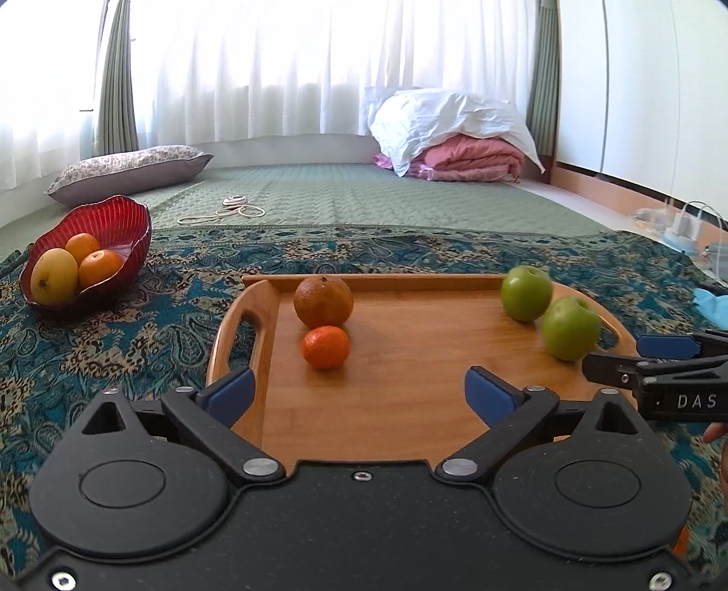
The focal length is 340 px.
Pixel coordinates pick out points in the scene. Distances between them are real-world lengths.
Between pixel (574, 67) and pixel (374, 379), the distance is 70 inches.
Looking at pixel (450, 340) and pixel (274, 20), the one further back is pixel (274, 20).
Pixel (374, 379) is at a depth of 10 inches.
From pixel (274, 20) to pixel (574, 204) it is 61 inches.
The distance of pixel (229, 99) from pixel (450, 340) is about 63 inches.
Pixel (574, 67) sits 45 inches from the camera.
